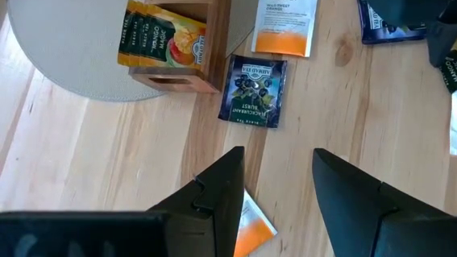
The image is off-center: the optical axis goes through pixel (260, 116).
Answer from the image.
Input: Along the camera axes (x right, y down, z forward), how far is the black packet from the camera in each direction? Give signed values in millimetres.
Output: -6, -29, 291
